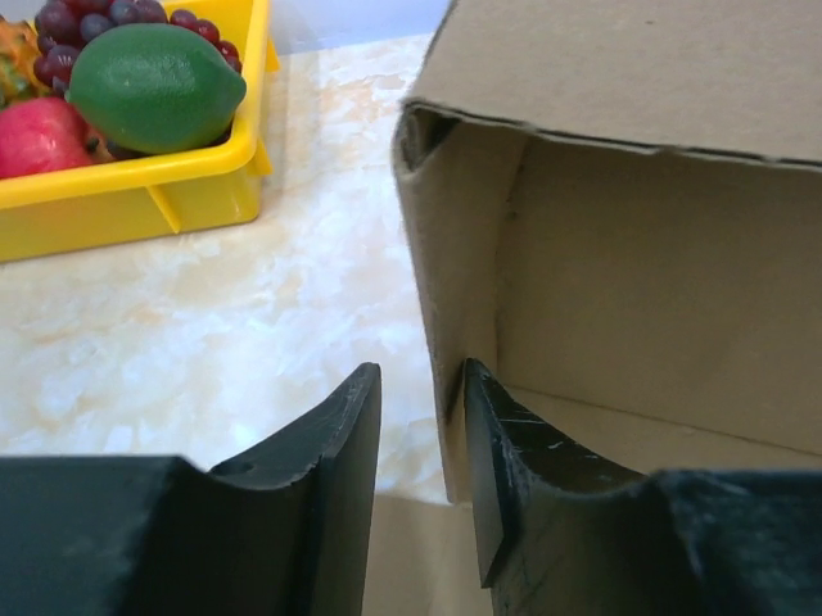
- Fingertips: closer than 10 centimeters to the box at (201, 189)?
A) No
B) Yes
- A
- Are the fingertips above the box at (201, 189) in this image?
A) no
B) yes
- A
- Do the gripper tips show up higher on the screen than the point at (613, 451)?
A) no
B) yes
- B
